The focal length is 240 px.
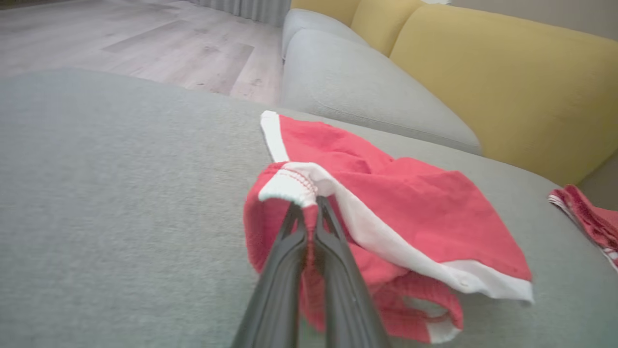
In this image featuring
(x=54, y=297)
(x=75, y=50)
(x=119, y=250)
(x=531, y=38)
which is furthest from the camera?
(x=75, y=50)

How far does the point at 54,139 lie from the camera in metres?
0.198

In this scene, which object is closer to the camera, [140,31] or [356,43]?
[356,43]

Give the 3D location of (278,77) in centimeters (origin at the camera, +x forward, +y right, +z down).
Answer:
(162.5, -21.0, -74.0)

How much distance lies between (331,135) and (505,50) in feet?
2.611

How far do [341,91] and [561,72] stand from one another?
1.800 feet

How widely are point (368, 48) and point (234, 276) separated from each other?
1.426m

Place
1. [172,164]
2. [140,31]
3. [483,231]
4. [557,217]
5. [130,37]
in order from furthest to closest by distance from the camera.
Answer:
[140,31] > [130,37] > [557,217] > [172,164] > [483,231]

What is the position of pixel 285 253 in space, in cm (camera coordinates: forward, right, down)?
(7.4, -0.7, 2.1)

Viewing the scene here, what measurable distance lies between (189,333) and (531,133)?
84.2 cm

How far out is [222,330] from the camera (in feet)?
0.432

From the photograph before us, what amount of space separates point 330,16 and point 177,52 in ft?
5.272

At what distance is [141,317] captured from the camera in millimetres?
125

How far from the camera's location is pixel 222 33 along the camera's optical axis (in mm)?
2132

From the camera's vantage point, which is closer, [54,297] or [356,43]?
[54,297]

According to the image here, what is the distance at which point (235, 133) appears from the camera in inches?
10.77

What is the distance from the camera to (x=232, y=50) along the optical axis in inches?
71.28

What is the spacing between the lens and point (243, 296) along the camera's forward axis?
0.146m

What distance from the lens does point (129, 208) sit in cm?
16.8

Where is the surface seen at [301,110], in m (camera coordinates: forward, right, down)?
(0.591, -0.019, -0.185)

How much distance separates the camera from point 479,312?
18.1 cm

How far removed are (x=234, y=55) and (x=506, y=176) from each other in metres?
1.838

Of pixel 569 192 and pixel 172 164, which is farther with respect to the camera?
pixel 569 192
